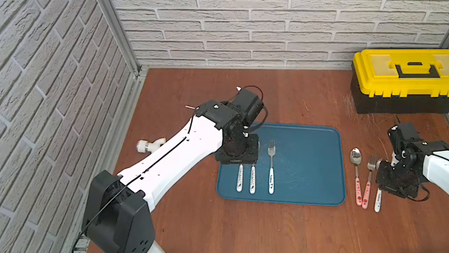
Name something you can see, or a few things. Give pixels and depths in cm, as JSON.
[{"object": "white handle fork black print", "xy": [271, 149], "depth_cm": 99.6}, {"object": "teal plastic tray", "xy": [308, 160], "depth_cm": 97.8}, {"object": "yellow and black toolbox", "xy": [383, 81], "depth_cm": 97.7}]
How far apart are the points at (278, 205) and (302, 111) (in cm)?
34.9
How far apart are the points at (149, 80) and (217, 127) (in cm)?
76.1
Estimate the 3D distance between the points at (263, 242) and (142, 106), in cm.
63.3
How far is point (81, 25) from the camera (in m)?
0.917
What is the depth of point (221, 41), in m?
1.170
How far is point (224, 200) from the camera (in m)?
0.898
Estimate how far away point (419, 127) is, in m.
1.060
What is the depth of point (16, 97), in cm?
67.3
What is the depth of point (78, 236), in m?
0.420
